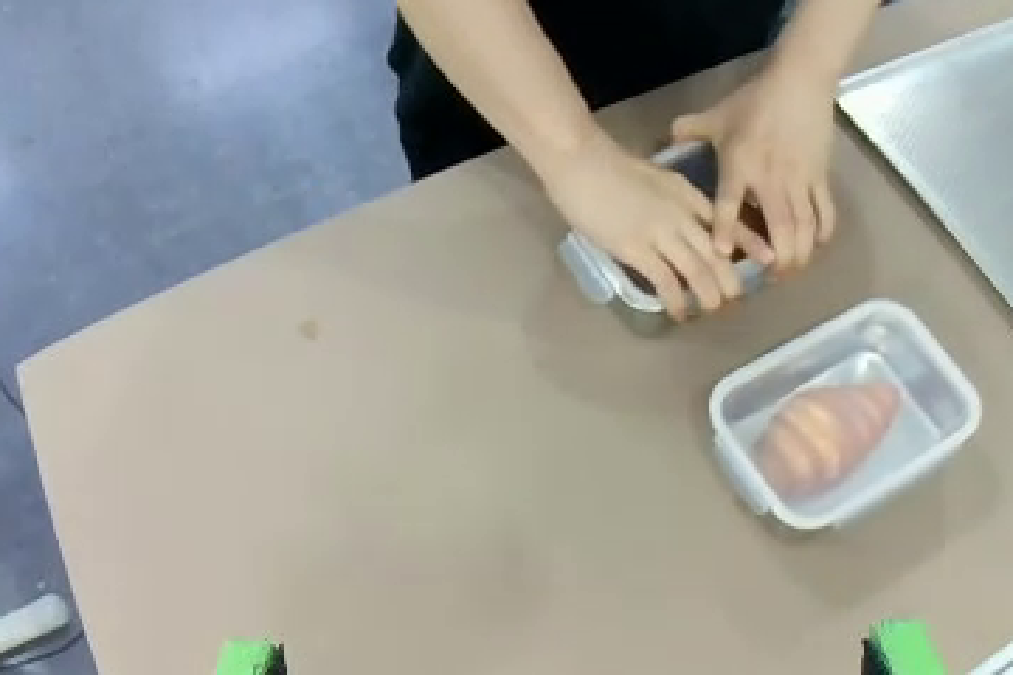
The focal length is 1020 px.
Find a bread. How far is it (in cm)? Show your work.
Position in the image: (823, 431)
Edge pixels: (792, 397), (860, 464)
Apparent span = sqrt((860 - 792)**2 + (464 - 397)**2) = 95 px
Actual span ~ 7.4 cm
Depth = focal length * actual span / apparent span = 1020 * 7.4 / 95 = 79.5 cm
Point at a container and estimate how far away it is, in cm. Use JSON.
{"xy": [873, 344], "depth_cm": 80.0}
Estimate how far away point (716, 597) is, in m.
0.725
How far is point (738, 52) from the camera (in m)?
1.001
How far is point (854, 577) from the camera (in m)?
0.732
